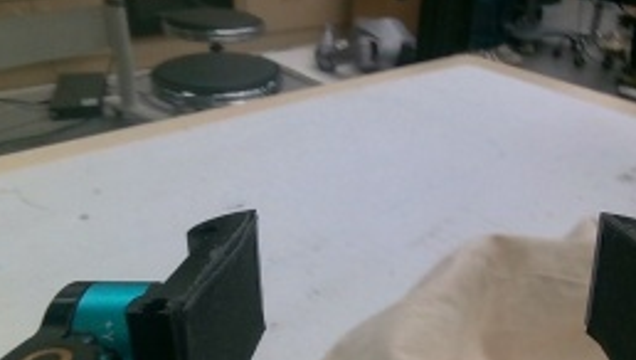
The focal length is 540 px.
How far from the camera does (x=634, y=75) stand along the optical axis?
284.0cm

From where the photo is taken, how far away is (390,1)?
10.251 feet

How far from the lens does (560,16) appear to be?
3.595 meters

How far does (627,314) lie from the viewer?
0.087 meters

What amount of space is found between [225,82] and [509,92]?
0.846 metres

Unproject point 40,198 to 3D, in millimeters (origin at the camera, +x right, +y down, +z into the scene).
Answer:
(-183, 13, 376)

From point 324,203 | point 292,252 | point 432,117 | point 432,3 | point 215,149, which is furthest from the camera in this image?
point 432,3

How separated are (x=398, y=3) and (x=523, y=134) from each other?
9.320 feet

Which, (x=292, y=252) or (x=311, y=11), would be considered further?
(x=311, y=11)

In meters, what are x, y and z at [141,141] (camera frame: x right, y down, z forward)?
(-0.142, -0.030, 0.459)

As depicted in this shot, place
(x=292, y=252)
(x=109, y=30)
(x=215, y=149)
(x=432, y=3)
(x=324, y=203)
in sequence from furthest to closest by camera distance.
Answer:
(x=109, y=30), (x=432, y=3), (x=215, y=149), (x=324, y=203), (x=292, y=252)

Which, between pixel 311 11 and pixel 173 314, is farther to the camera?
pixel 311 11

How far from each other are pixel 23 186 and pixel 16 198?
18 mm

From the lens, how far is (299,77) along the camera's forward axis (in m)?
2.747

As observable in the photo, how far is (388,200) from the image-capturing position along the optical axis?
379 mm

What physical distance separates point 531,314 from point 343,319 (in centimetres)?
9.3

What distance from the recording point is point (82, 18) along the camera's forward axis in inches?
75.76

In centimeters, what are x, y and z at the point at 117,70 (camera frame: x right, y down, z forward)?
(-72.0, -39.3, 206.5)

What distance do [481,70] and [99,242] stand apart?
0.516m

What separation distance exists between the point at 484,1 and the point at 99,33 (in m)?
1.889

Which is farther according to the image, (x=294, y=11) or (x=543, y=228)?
(x=294, y=11)

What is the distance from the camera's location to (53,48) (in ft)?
6.183

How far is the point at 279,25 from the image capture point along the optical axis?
3.207 metres
